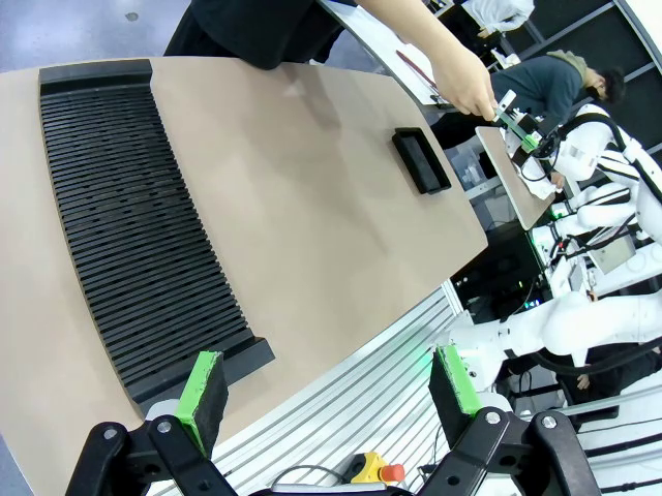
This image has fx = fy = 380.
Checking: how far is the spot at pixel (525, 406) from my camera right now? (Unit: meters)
2.586m.
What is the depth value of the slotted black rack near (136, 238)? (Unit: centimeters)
41.1cm.
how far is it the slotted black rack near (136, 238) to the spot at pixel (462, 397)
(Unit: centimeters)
41.7cm.
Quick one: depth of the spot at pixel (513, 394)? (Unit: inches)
102.0in.
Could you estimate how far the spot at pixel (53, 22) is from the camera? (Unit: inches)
46.9in.
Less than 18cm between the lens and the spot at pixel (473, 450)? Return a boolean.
True
